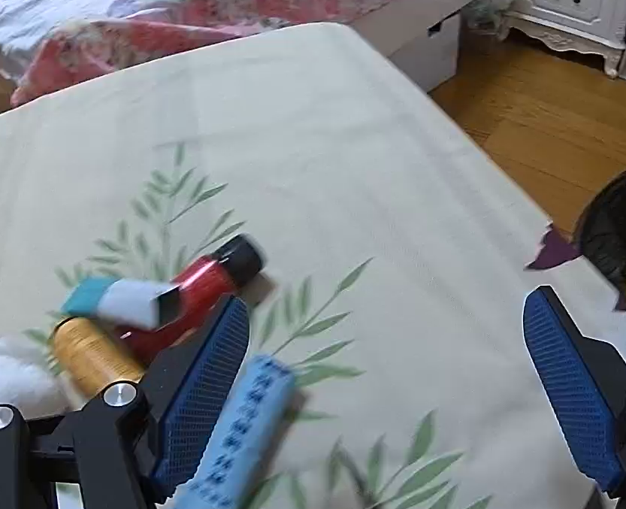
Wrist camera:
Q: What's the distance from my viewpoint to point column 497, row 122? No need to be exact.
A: 1275 millimetres.
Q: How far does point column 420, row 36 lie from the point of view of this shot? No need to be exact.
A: 1185 millimetres.
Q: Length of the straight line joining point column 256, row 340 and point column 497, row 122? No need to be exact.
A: 1305 millimetres.
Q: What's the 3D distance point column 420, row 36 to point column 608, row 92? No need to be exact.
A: 793 millimetres.
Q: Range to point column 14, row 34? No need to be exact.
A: 613 millimetres.
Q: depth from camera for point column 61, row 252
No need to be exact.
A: 231 millimetres.
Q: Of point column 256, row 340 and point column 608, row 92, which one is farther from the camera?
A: Point column 608, row 92.
